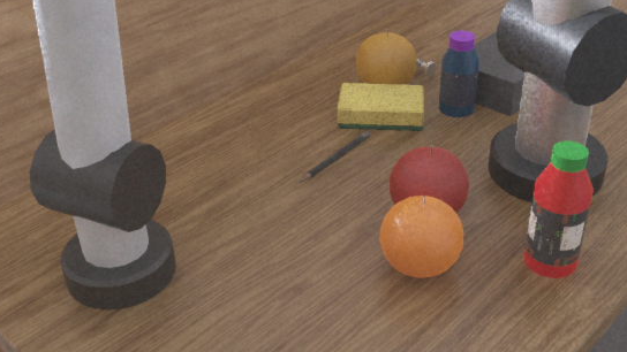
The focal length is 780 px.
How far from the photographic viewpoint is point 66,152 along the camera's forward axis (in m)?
0.64

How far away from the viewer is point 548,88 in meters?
0.76

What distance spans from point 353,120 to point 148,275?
34.7 cm

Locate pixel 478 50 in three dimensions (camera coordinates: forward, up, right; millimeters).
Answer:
(1010, 164, 215)

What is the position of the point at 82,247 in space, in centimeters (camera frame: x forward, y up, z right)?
(70.8, -6.4, -20.5)

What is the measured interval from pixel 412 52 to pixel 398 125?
0.364ft

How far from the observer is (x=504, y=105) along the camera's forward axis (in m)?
0.96

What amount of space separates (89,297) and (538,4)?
49.1 centimetres

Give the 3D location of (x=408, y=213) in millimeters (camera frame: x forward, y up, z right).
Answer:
(696, -33, 85)

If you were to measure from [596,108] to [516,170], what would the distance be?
233 millimetres

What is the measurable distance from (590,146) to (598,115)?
0.454ft

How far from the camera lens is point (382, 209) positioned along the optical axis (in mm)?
814

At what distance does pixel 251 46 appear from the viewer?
130.6cm

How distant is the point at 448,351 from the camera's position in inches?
25.64

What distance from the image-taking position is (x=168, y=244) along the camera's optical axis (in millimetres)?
728

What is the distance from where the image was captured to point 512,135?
0.86 metres

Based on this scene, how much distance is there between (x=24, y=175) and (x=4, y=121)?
0.289 feet

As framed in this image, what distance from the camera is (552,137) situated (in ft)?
2.59
